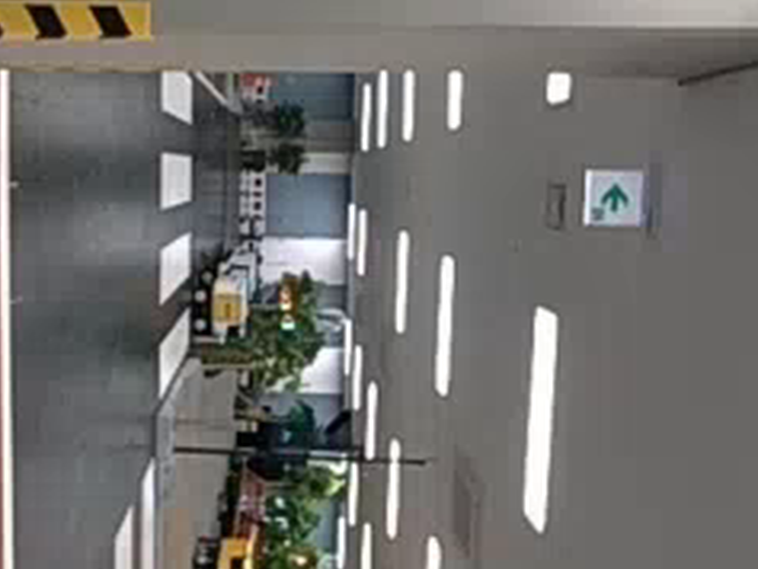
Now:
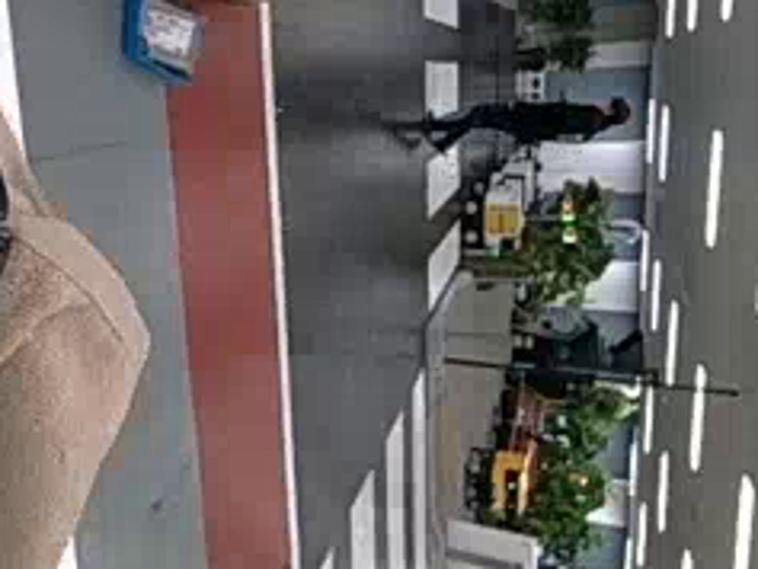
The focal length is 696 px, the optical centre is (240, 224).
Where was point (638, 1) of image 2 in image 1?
[340, 119]
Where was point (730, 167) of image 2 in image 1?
[414, 263]
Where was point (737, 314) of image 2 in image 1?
[421, 392]
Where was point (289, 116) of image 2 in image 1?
[24, 192]
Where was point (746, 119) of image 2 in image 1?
[426, 222]
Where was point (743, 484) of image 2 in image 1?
[430, 546]
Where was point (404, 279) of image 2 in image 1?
[136, 367]
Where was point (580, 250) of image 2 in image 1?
[296, 337]
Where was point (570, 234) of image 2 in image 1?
[288, 322]
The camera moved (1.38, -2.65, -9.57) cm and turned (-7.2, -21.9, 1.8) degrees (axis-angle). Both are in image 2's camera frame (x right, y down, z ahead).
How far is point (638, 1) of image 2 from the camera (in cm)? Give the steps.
In image 1: (340, 119)
Lens distortion: small
With the camera's turn undone = (340, 119) rotated by (7.2, 21.9, -1.8) degrees = (646, -5)
Disparity in x = 646 - 638 = 8 px, too small to triangulate
Estimated depth ≈ 1233.7 cm
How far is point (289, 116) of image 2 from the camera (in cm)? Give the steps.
In image 1: (24, 192)
Lens distortion: small
With the camera's turn undone = (24, 192) rotated by (7.2, 21.9, -1.8) degrees = (294, 108)
Disparity in y = 108 - 116 = -8 px, too small to triangulate
Estimated depth ≈ 339.5 cm
